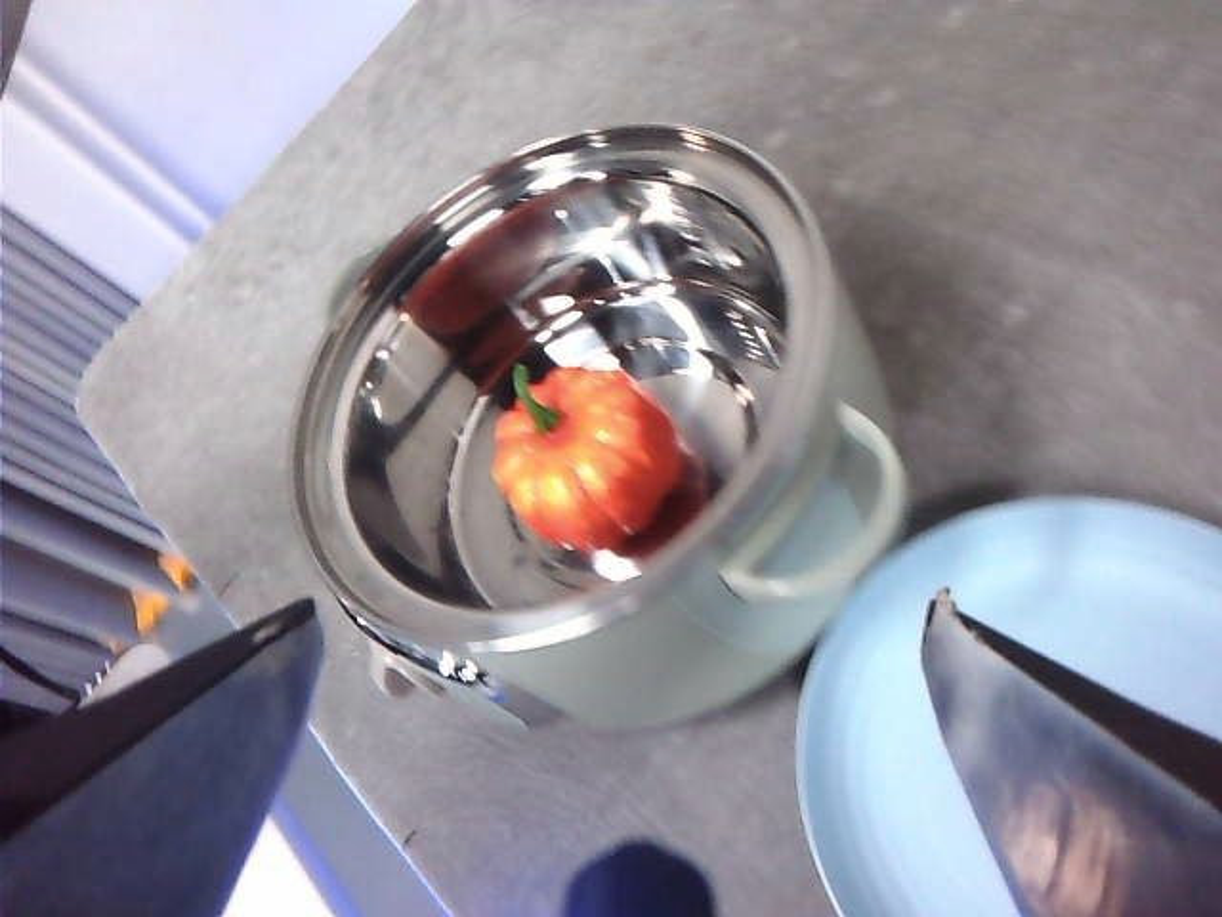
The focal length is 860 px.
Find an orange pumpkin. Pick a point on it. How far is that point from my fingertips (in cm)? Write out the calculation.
Where the fingertips would meet: at (625, 621), depth ≈ 13.4 cm
Orange pumpkin: at (587, 459), depth ≈ 35.0 cm
Forward = object depth − fingertip depth = 35.0 − 13.4 = 21.6 cm
Right of the fingertips ≈ -1.6 cm
Down from the fingertips ≈ -2.4 cm
Distance = √(forward² + right² + down²) = √(21.6² + (-1.6)² + (-2.4)²) = 21.8 cm
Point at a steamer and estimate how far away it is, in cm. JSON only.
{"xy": [764, 593], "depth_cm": 27.8}
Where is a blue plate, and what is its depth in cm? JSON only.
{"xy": [1108, 600], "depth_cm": 33.9}
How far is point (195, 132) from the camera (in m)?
1.252
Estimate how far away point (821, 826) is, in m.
0.331
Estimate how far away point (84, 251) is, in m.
1.302
